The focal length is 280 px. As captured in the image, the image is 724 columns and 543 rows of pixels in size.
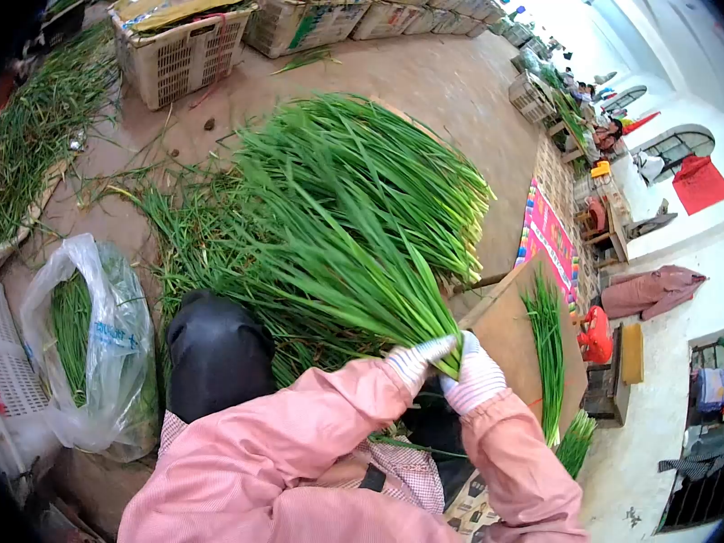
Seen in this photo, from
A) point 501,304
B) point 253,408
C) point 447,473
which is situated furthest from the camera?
point 501,304

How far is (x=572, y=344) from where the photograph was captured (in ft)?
2.343

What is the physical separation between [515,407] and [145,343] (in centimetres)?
73.0

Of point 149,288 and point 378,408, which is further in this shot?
point 149,288

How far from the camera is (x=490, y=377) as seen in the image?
12.78 inches

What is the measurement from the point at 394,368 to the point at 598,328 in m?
1.519

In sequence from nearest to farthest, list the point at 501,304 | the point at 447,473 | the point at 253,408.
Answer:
1. the point at 253,408
2. the point at 447,473
3. the point at 501,304

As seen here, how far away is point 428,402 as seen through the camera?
1.858 feet

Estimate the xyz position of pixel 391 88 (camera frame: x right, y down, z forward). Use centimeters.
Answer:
(14.5, -97.3, 124.3)

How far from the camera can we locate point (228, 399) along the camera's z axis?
11.07 inches

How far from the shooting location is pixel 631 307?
150.0 centimetres

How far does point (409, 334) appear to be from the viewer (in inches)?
13.59

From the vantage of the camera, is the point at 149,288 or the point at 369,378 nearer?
the point at 369,378

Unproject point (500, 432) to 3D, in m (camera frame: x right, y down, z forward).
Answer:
(0.170, 0.201, 0.273)

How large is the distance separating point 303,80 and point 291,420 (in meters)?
1.252

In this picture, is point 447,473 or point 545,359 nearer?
point 447,473

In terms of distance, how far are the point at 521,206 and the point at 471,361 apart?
152.1 cm

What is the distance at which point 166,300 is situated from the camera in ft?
1.956

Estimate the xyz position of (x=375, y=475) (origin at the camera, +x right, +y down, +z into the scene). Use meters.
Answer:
(0.017, 0.296, 0.324)

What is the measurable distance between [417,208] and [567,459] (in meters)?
1.794

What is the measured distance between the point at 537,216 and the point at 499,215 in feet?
1.600

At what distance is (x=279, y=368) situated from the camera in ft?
1.648

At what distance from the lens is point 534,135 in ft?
7.169
